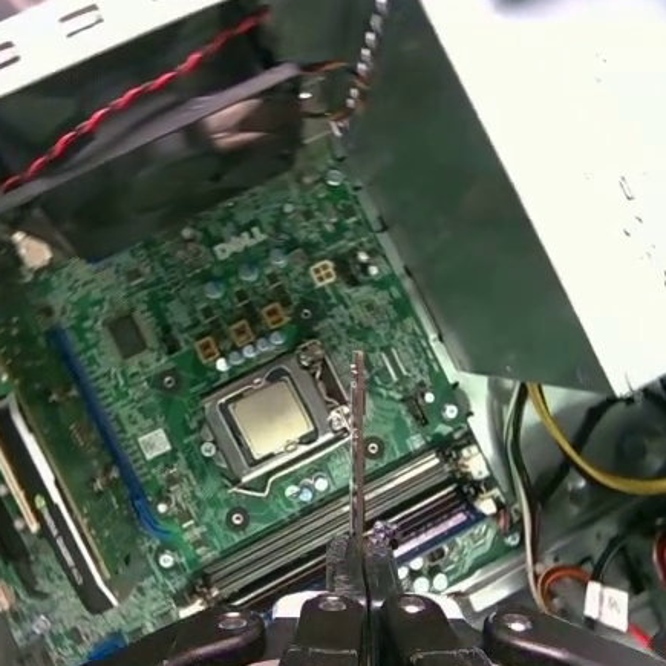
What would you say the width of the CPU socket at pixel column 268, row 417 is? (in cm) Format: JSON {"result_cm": 6.7}
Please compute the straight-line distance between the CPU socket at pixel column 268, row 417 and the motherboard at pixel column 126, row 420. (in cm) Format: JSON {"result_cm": 7.0}
